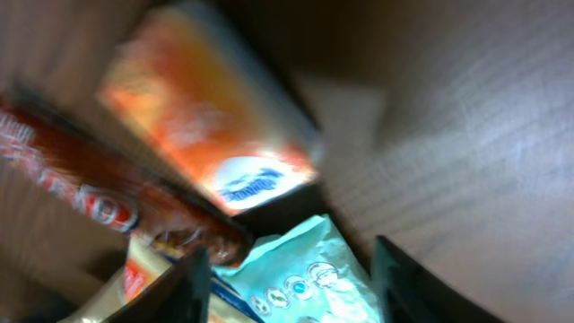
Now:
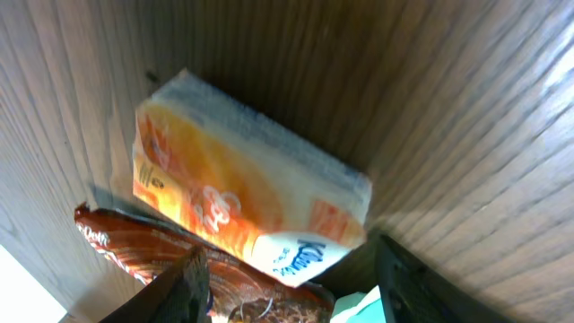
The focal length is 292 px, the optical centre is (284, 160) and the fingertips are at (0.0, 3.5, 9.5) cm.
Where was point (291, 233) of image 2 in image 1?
[259, 160]
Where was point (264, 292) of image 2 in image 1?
[194, 221]
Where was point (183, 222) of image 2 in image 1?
[146, 134]
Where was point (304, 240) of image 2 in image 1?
[266, 169]
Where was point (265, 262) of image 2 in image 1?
[219, 185]
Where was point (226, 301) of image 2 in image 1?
[154, 221]
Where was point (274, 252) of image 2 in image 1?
[234, 176]
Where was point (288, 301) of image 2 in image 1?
[214, 233]
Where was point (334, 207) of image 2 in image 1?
[300, 147]
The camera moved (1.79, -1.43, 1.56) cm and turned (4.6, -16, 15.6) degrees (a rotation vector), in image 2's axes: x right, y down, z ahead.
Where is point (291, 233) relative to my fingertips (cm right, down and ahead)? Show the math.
Match in image 1: (259, 160)
Lens distortion: small
Without the rotation = (259, 160) rotated by (-4.6, 16, -15.6) degrees = (345, 179)
Parallax in x = 345 − 291 = 54 px
Pixels from centre = 345 − 284 = 61 px
Depth = (focal length × move right − pixels from centre × move ahead) / parallax = (292 × 1.79 − 61 × 1.56) / 54 = (522.68 − 95.16) / 54 = 427.52 / 54 = 7.9 cm
Right of the camera = (x − centre x) × depth / focal length = (291 − 284) × 7.9 / 292 = 0.2 cm
Down from the camera = (y − centre y) × depth / focal length = (233 − 160) × 7.9 / 292 = 2.0 cm
Offset = (right, down, depth) − fingertips = (0.2, 2.0, 7.9) − (0.0, 3.5, 9.5) = (0.2, -1.5, -1.6) cm
Would the fingertips close on that exact spot? no
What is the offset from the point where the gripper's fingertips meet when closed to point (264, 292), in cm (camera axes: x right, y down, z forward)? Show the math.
Match in image 1: (194, 221)
Lens distortion: small
Without the rotation = (194, 221) rotated by (-4.6, 16, -15.6) degrees = (299, 254)
Parallax in y = 254 − 292 = -38 px
Pixels from centre = 254 − 160 = 94 px
Depth = (focal length × move down − pixels from centre × move ahead) / parallax = (292 × (-1.43) − 94 × 1.56) / (-38) = (-417.56 − 146.64) / (-38) = -564.2 / (-38) = 14.8 cm
Right of the camera = (x − centre x) × depth / focal length = (264 − 284) × 14.8 / 292 = -1.0 cm
Down from the camera = (y − centre y) × depth / focal length = (292 − 160) × 14.8 / 292 = 6.7 cm
Offset = (right, down, depth) − fingertips = (-1.0, 6.7, 14.8) − (0.0, 3.5, 9.5) = (-1.0, 3.2, 5.3) cm
Would the fingertips close on that exact spot? no
